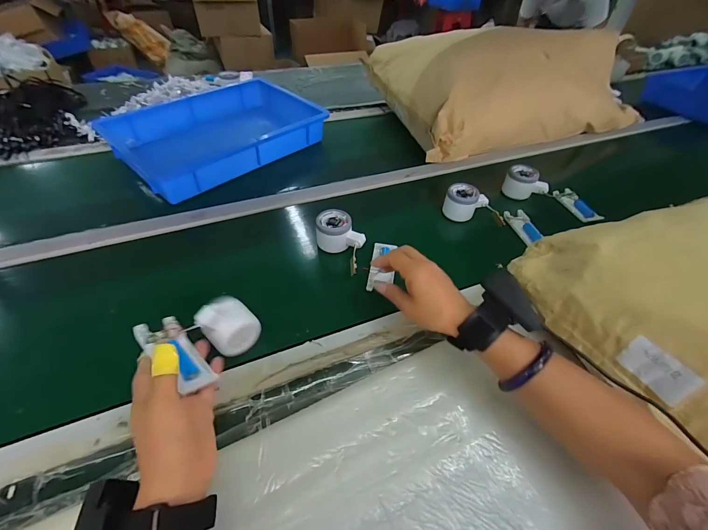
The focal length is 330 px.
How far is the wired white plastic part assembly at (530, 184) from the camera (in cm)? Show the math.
Endpoints: (501, 185), (604, 218)
True size ≈ 22.1 cm
Size in the image = sqrt((604 - 501)^2 + (218 - 185)^2) = 108 px
Depth = focal length * true size / size in the image = 330 * 22.1 / 108 = 67.5 cm
